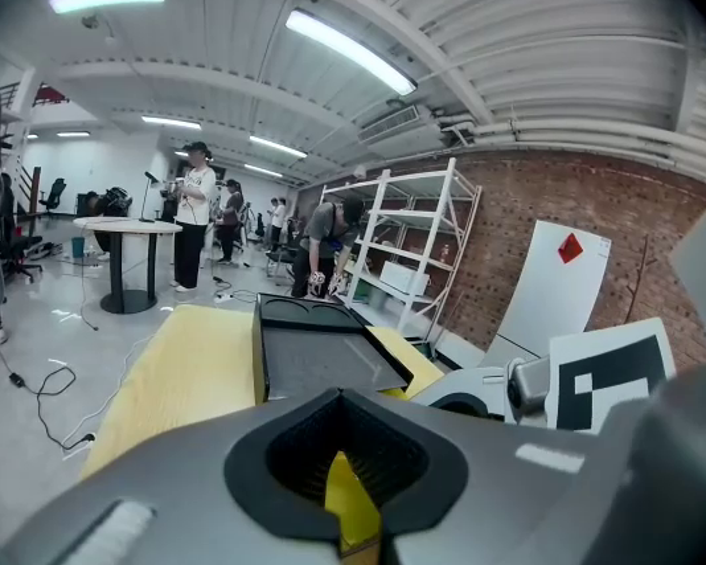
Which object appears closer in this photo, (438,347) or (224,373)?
(224,373)

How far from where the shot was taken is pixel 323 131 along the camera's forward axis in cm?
761.8

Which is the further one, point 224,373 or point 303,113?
point 303,113

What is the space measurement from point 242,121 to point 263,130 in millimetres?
1135

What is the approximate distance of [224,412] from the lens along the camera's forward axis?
42.5 cm

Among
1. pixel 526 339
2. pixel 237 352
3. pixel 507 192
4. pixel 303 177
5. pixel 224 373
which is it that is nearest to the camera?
pixel 224 373

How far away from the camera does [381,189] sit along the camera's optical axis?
5.70m

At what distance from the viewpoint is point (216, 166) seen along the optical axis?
36.005 ft

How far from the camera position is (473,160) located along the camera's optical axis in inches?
188.13

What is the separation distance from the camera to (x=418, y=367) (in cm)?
100.2

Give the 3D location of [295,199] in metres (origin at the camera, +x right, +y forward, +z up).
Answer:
(-4.019, 13.350, 5.969)

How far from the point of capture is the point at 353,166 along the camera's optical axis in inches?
406.17

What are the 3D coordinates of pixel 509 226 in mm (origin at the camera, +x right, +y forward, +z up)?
(3713, 4032, 1364)

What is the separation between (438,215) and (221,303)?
5.51 metres

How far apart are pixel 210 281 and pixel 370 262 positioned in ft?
17.98

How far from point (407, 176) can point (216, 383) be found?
5.75 m

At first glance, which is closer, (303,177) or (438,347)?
(438,347)

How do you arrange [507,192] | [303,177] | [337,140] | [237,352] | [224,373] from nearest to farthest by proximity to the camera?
[224,373], [237,352], [507,192], [337,140], [303,177]

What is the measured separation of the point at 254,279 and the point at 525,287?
748.5cm

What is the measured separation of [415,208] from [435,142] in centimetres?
218.4

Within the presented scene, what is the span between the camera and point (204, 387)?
47.3 cm

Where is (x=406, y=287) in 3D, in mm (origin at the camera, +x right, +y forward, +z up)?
(1296, 4747, -121)

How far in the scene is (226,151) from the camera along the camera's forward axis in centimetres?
1045.6
